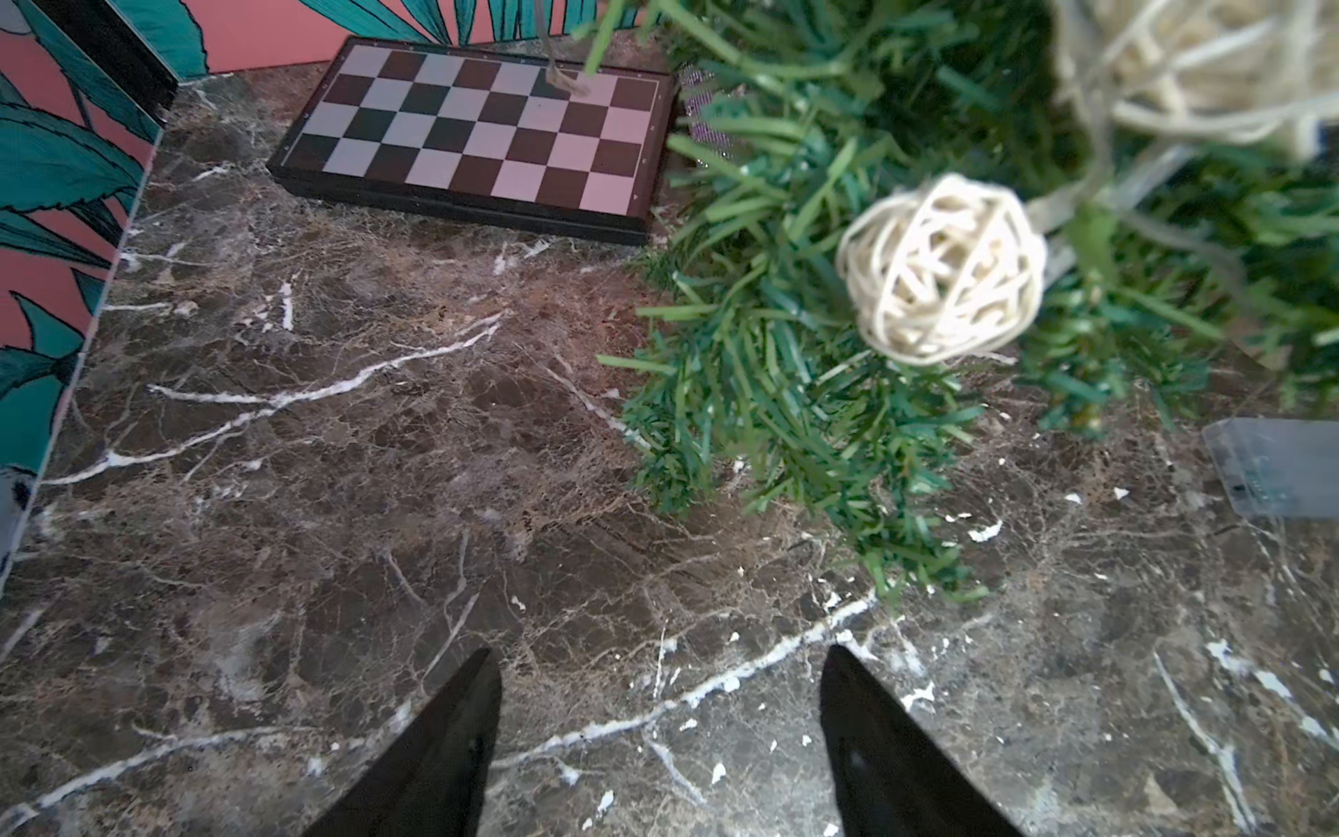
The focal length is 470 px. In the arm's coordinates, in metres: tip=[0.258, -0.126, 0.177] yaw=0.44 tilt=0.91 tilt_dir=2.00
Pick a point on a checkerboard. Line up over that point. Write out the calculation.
Checkerboard: pixel (429, 129)
Going straight down, the gripper lands at: (654, 653)
Offset right in the picture ≈ -0.166 m
Offset up in the picture ≈ 0.330 m
Picture right, in the arm's axes = (cos(yaw), sin(yaw)) = (cos(0.44), sin(0.44)) = (0.905, 0.426)
Picture up, in the arm's axes = (-sin(yaw), cos(yaw)) = (-0.426, 0.905)
Move = offset right * picture right + offset up * picture up = -0.166 * (0.905, 0.426) + 0.330 * (-0.426, 0.905) = (-0.291, 0.228) m
Target = tip + move = (0.258, -0.126) + (-0.291, 0.228) = (-0.033, 0.102) m
Distance to move = sqrt((-0.291)^2 + 0.228^2) = 0.370 m
Lined up before moving (within 0.02 m)? 0.370 >= 0.02, so no
